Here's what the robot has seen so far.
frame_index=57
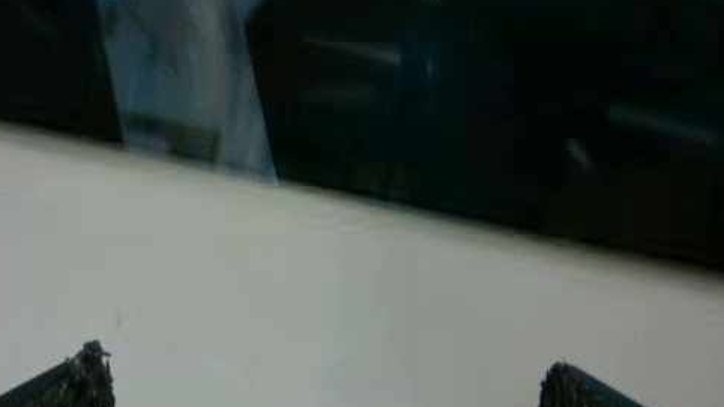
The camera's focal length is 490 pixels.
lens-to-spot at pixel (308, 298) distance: 61.7 centimetres
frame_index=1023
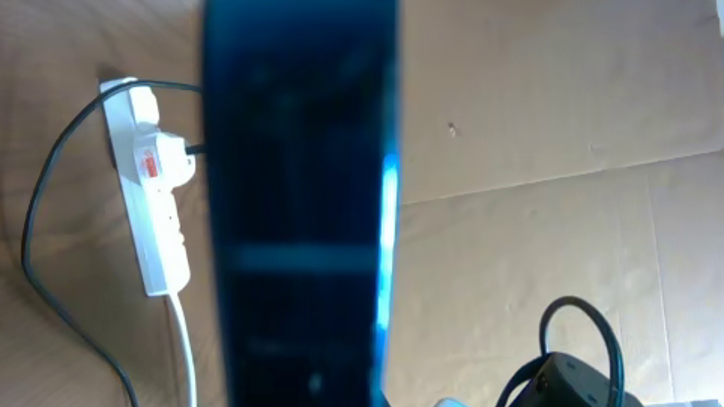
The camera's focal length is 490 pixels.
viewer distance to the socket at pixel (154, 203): 44.2 centimetres
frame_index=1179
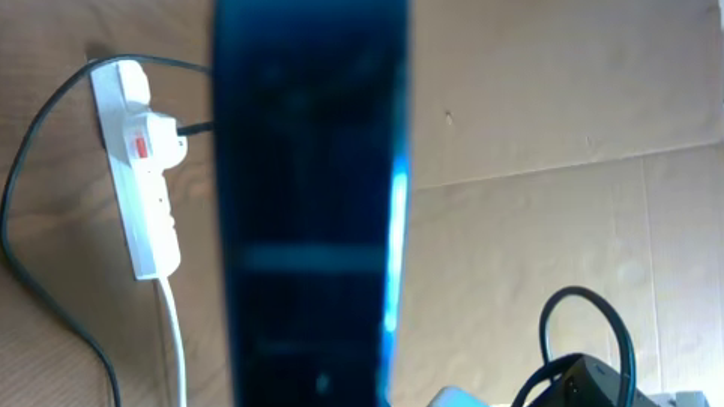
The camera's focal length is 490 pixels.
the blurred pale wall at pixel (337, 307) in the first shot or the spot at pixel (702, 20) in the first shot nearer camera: the blurred pale wall at pixel (337, 307) in the first shot
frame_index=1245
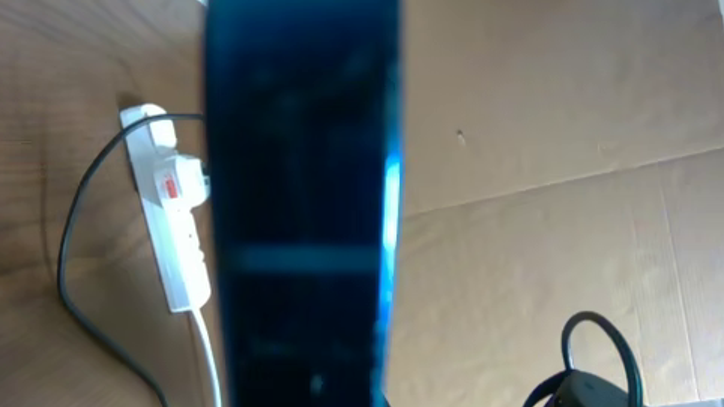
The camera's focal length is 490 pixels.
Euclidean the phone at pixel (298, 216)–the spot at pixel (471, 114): 85.2 centimetres
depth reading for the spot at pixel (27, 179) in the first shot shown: 57.7 centimetres
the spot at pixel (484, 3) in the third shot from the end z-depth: 81.5 centimetres
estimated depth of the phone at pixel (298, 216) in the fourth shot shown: 4.7 centimetres
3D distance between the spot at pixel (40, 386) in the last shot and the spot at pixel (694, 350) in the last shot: 96.2 centimetres
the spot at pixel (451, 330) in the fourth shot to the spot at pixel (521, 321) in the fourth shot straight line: 12.4 centimetres
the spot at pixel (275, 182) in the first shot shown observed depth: 66.5 centimetres
